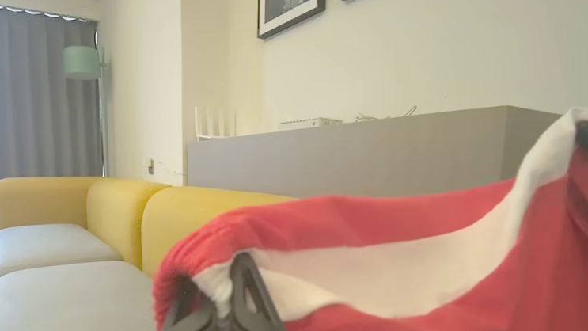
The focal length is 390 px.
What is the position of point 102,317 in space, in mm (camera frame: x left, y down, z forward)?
(487, 387, 883)

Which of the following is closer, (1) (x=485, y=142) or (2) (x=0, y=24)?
(1) (x=485, y=142)

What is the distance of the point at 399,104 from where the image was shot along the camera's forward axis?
52.46 inches

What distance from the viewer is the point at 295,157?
1.321 meters

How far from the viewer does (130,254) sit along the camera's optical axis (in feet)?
5.504

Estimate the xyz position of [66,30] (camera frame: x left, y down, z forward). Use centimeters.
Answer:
(204.0, -123.8, 337.7)

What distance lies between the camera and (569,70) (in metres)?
0.989

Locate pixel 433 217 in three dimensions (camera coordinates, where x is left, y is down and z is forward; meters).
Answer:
(-0.054, 0.021, 0.163)

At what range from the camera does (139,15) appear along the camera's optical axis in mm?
2541

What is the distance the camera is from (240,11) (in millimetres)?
2107

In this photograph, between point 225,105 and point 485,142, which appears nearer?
point 485,142

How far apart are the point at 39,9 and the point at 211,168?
266.7 cm

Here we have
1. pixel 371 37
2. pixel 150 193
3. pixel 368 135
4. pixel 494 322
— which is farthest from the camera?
pixel 150 193

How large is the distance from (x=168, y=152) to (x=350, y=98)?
3.648ft

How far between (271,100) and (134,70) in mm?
1302

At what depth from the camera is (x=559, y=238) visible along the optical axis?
0.643ft

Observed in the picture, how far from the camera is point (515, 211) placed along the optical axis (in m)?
0.178

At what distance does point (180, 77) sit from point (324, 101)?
0.832 metres

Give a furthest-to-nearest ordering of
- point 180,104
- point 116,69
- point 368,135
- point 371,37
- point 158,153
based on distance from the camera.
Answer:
point 116,69
point 158,153
point 180,104
point 371,37
point 368,135

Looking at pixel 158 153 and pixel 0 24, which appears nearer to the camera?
pixel 158 153

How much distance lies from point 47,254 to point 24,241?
40.4 cm

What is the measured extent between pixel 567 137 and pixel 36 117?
12.469ft

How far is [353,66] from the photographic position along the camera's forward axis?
1488 millimetres
